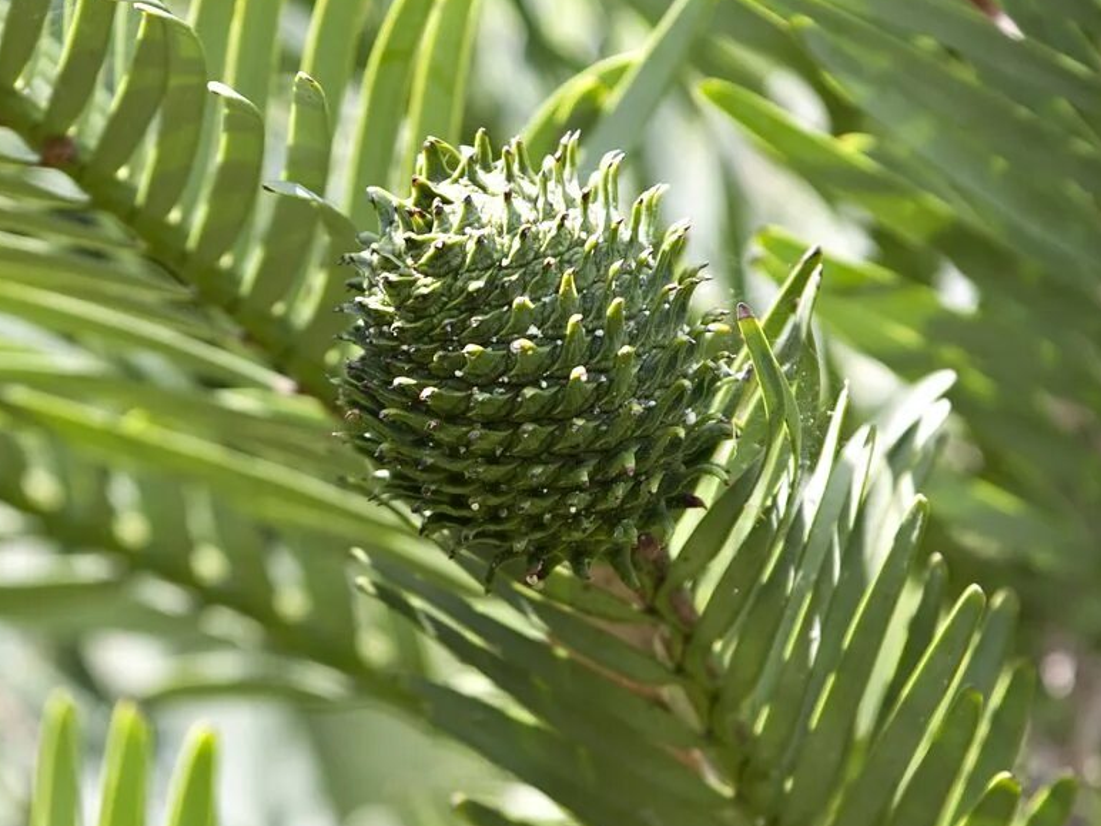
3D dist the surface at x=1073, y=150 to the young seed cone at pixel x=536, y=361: 7 inches
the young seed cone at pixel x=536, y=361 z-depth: 23 inches
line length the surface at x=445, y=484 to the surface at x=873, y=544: 4 inches
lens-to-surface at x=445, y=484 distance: 23 inches
